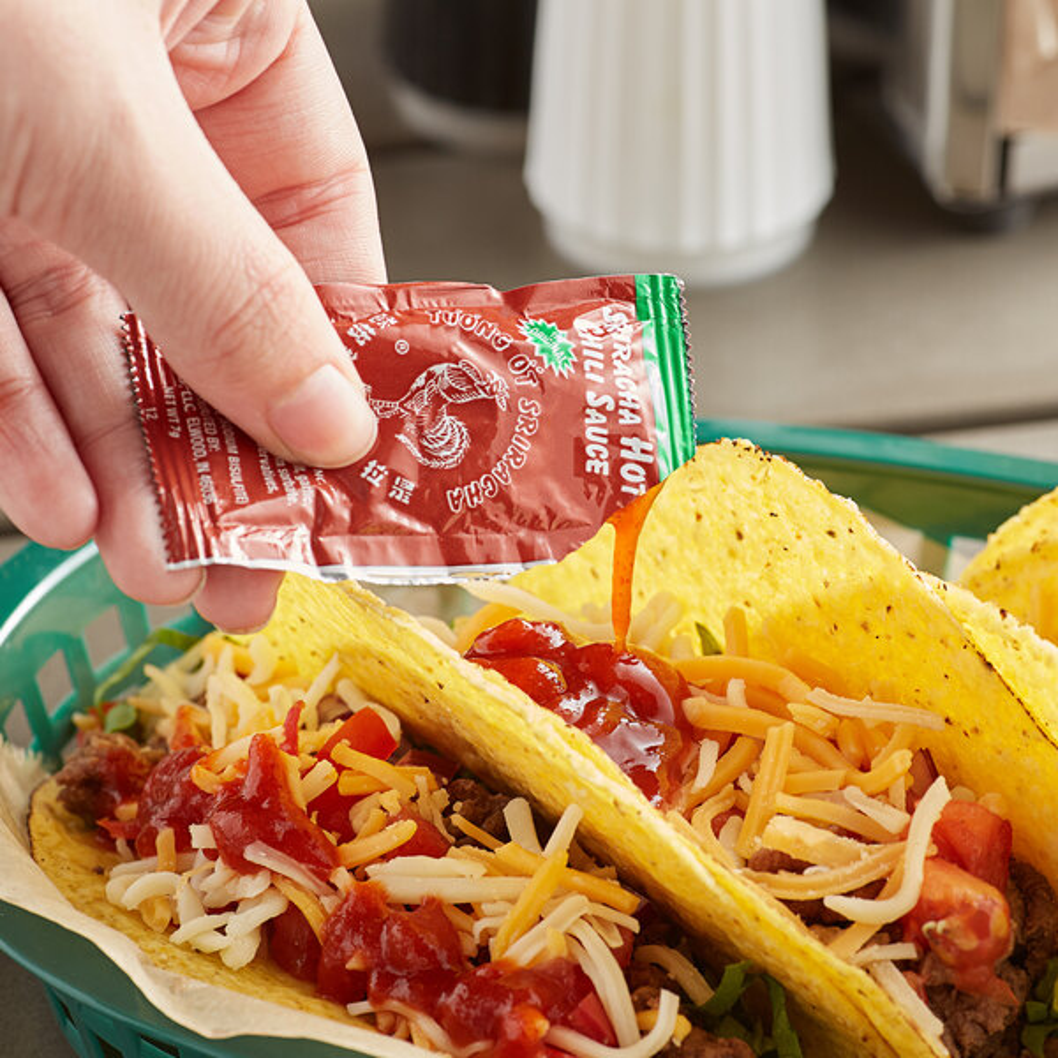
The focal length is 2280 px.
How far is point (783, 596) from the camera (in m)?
0.333
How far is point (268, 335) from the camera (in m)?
0.276
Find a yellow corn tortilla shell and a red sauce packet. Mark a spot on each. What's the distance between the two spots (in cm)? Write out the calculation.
Yellow corn tortilla shell: at (87, 896), depth ≈ 31.5 cm
Red sauce packet: at (445, 434), depth ≈ 29.9 cm
Gap across the image ≈ 8.1 cm
Depth gap = 31.5 - 29.9 = 1.6 cm
Straight-line distance = √(gap across the image² + depth gap²) = √(8.1² + 1.6²) = 8.3 cm
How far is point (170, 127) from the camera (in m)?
0.261
